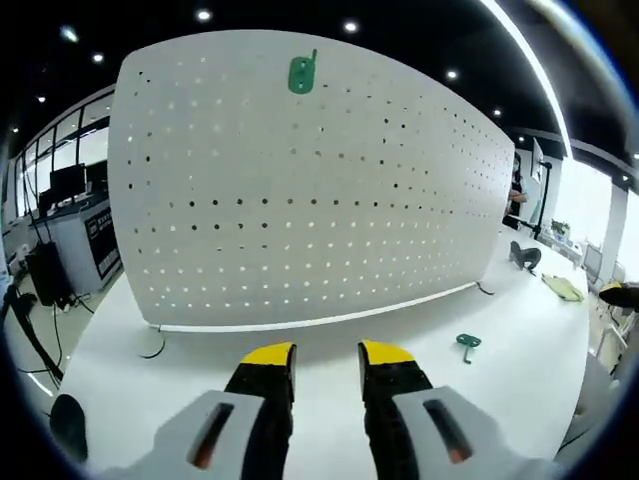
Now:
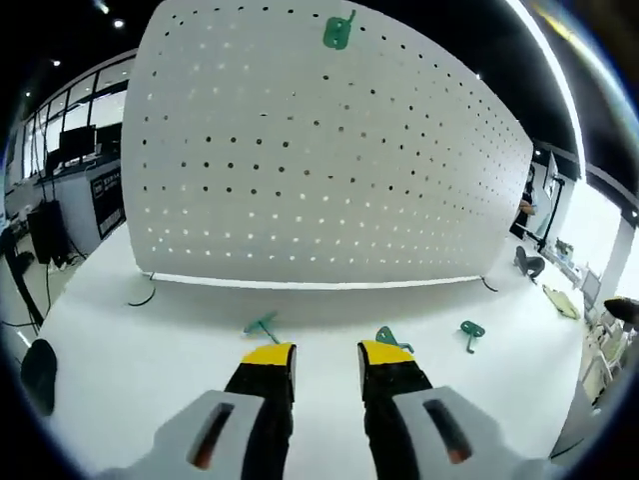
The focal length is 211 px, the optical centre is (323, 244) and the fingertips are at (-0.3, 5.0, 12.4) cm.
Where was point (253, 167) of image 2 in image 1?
[236, 202]
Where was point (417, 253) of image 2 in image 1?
[410, 263]
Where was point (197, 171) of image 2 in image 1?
[184, 211]
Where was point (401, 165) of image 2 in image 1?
[383, 179]
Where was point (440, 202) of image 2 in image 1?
[427, 209]
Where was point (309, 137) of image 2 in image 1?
[287, 166]
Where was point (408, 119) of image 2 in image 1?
[385, 132]
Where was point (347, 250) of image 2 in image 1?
[340, 271]
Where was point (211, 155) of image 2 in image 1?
[195, 195]
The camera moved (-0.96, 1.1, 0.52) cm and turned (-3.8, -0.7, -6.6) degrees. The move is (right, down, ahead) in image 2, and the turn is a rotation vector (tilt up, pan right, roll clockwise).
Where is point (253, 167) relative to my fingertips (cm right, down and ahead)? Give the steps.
Same point in image 1: (236, 202)
Lens distortion: too large to triangulate
Depth ≈ 19.0 cm
Right of the camera ≈ -6.9 cm
Down from the camera ≈ -7.6 cm
Offset = (right, down, depth) − fingertips = (-6.9, -7.6, 19.0) − (-0.3, 5.0, 12.4) = (-6.6, -12.6, 6.6) cm
Is that point where the fingertips would close? no
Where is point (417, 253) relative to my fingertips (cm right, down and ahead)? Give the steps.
Same point in image 1: (410, 263)
Lens distortion: small
Without the rotation = (410, 263) rotated by (3.8, 0.7, 6.6) degrees = (411, 259)
Disparity in x = 411 − 417 = -6 px, too small to triangulate
Depth ≈ 30.5 cm
Right of the camera ≈ 14.7 cm
Down from the camera ≈ 1.4 cm
Offset = (right, down, depth) − fingertips = (14.7, 1.4, 30.5) − (-0.3, 5.0, 12.4) = (15.0, -3.6, 18.1) cm
Is that point where the fingertips would close? no
